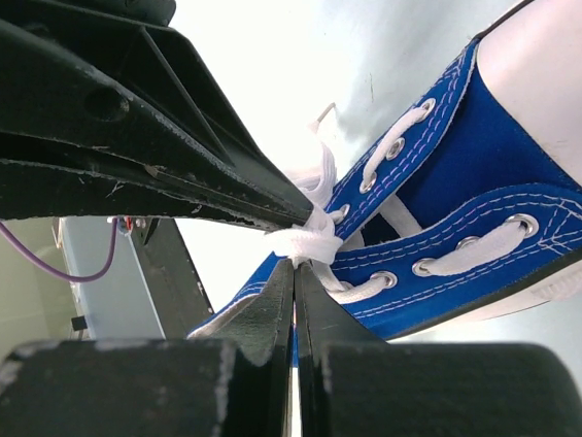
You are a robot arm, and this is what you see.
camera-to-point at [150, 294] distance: 498 mm
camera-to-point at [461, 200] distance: 134 mm
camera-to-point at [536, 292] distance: 136 mm
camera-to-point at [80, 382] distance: 33 mm
